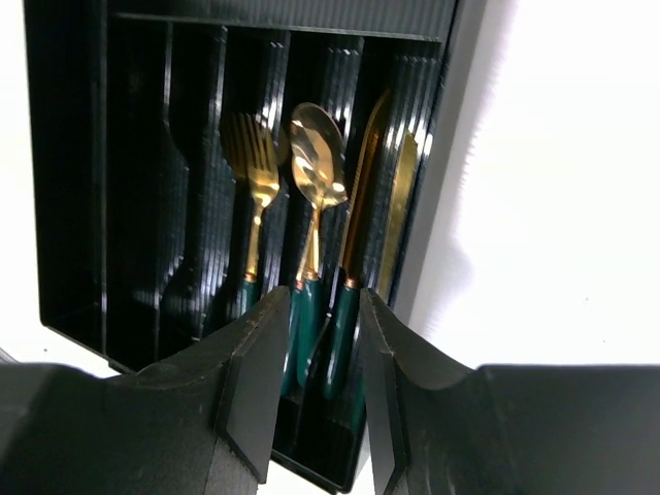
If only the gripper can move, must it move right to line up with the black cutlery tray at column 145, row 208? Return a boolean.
False
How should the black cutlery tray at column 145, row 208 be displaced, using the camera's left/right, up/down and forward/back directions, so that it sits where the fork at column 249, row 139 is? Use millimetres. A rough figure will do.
Right: 91 millimeters, up: 38 millimeters, back: 55 millimeters
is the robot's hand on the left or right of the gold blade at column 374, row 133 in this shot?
Left
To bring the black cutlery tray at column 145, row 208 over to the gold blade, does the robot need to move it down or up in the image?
Up
